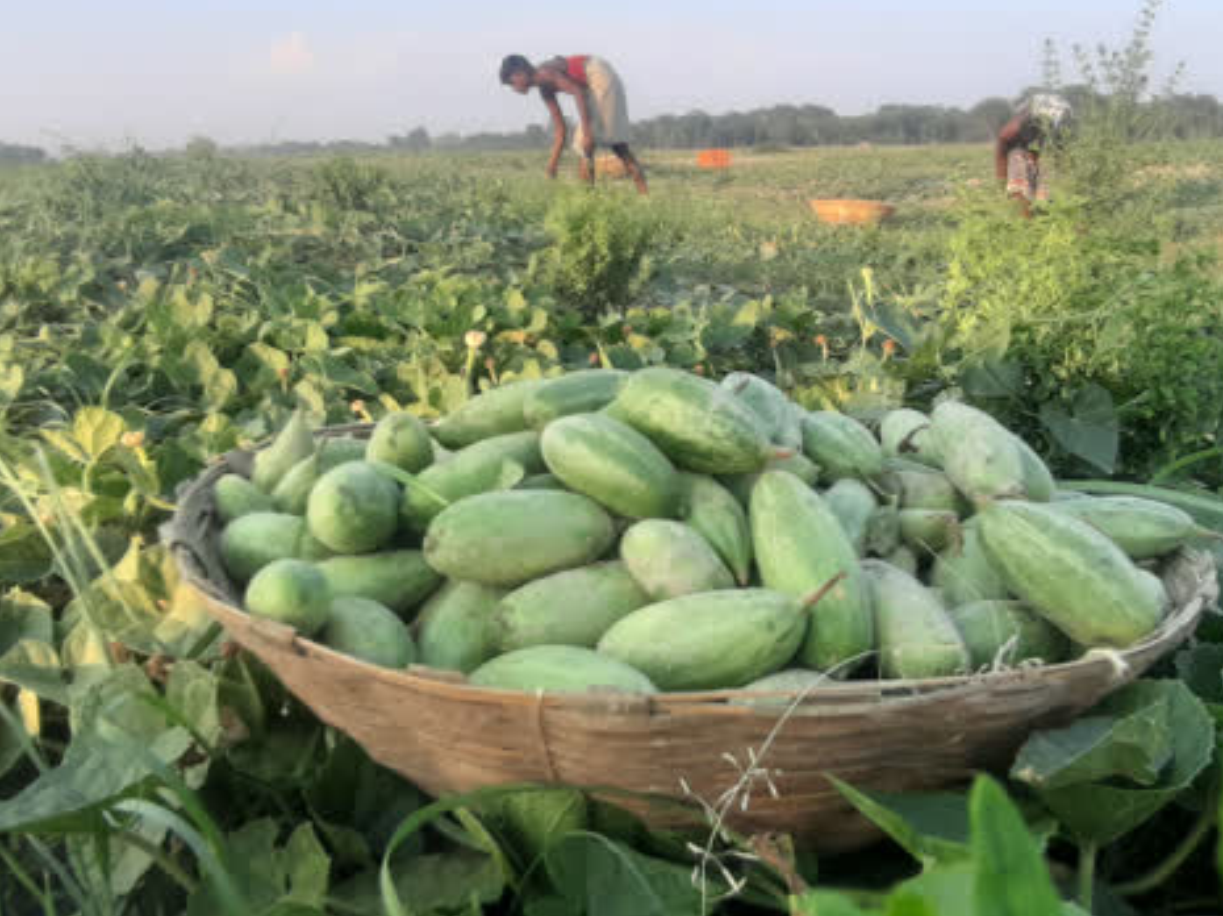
Q1. What's the camera depth reading for the woven bamboo basket? Measure in inches.
A1. 26.4 inches

Q2. What's the camera depth reading for the spot at pixel column 564, row 461? Measure in inches.
A2. 34.7 inches

Q3. What's the camera depth reading for the spot at pixel column 572, row 461? Measure in inches.
A3. 34.5 inches

Q4. What's the camera depth reading for the spot at pixel column 1124, row 769? Measure in inches.
A4. 27.4 inches

Q5. What's the camera depth reading for the spot at pixel column 393, row 688? Measure in inches.
A5. 28.1 inches

Q6. Calculate the distance from the spot at pixel column 1124, row 769 to the woven bamboo basket @ column 677, row 727. Measure in inches.
A6. 9.3 inches

